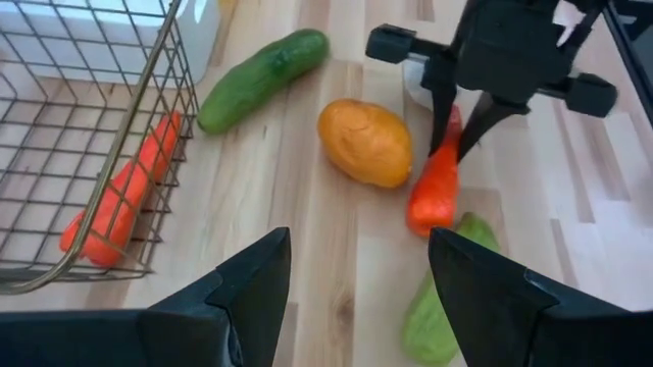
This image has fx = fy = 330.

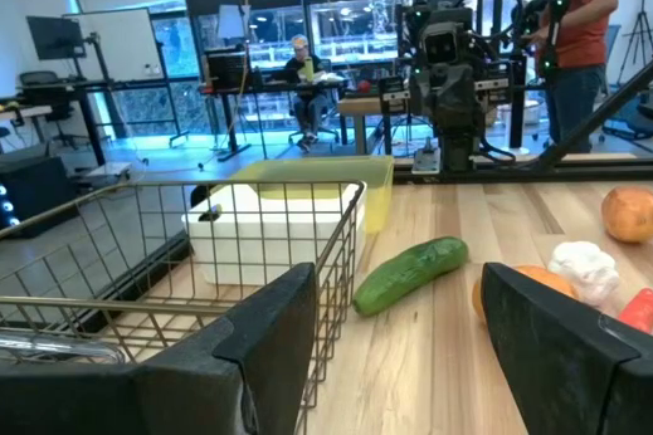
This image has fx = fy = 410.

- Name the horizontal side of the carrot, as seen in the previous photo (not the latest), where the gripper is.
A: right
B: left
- B: left
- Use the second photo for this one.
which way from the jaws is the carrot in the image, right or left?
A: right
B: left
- A: right
